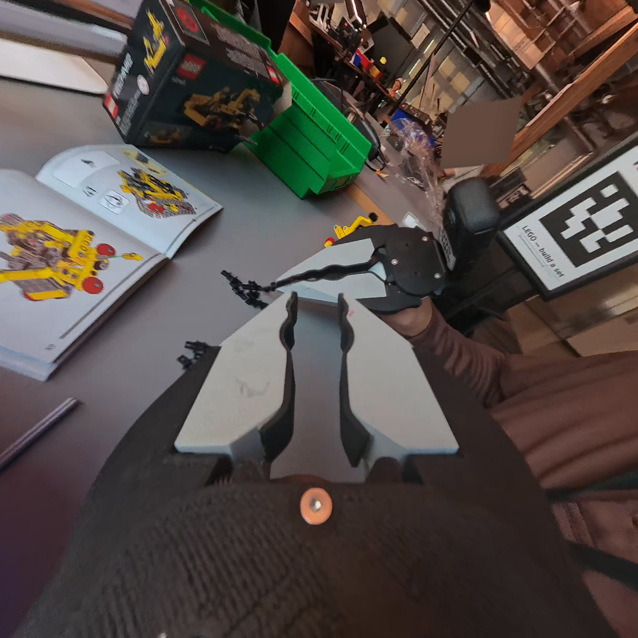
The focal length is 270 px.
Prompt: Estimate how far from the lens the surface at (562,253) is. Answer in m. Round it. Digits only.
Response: 0.66

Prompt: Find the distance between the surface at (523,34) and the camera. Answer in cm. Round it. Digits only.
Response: 456

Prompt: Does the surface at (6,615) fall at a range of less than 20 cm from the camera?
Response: yes

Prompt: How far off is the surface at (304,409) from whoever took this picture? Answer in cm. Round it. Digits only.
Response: 22

